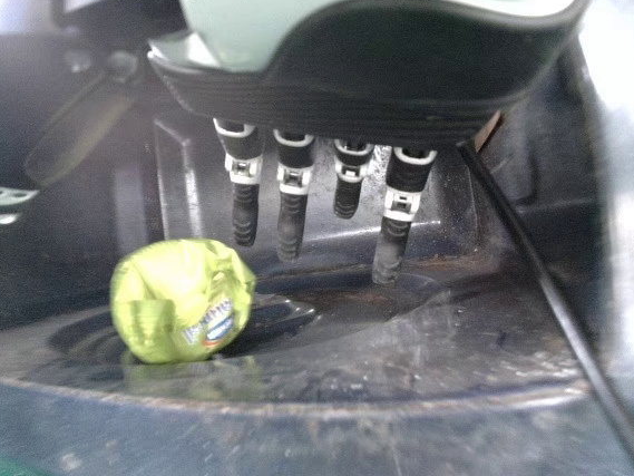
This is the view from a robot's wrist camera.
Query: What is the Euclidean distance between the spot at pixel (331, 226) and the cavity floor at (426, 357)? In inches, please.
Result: About 10.5 in.
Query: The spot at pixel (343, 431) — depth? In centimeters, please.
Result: I'd say 8.2 cm.
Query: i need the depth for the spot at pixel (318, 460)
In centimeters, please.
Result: 8.4 cm, roughly.
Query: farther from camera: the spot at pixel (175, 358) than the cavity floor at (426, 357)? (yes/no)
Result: yes
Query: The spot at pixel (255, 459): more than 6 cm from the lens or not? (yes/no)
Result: yes
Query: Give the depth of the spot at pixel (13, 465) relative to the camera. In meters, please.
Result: It's roughly 0.121 m from the lens.
